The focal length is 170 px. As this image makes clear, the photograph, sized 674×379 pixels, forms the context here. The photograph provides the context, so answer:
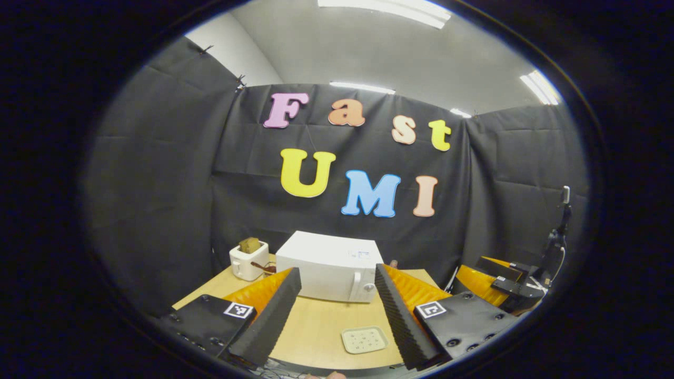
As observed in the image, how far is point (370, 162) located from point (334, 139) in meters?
0.29

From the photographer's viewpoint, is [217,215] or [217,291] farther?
[217,215]

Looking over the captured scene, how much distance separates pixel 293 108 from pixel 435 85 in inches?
105.67

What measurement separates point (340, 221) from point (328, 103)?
3.081 ft

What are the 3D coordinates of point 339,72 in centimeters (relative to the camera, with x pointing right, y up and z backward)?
(3.1, 244.2, -226.6)

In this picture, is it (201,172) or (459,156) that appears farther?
(459,156)

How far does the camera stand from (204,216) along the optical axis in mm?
857

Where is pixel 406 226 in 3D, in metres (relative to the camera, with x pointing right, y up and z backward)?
(0.476, -0.258, -1.090)

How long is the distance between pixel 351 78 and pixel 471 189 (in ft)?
9.46

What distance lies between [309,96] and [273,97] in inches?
10.87

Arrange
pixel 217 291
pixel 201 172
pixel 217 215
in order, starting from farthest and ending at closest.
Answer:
pixel 217 215, pixel 201 172, pixel 217 291

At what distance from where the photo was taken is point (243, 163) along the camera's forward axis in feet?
3.25

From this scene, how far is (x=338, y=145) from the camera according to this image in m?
1.05

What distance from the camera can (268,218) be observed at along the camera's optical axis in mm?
1021

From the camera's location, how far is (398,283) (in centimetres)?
10.1

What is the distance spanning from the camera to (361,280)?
58.7 centimetres

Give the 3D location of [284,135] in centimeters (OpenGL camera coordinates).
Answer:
(-36.1, 44.8, -103.1)

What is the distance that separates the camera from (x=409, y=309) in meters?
0.07

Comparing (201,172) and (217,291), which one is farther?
(201,172)

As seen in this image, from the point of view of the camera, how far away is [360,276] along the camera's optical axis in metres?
0.57

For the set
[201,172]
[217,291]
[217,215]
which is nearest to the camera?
[217,291]

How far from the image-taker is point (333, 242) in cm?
79.6

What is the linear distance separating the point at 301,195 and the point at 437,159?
1.00 meters
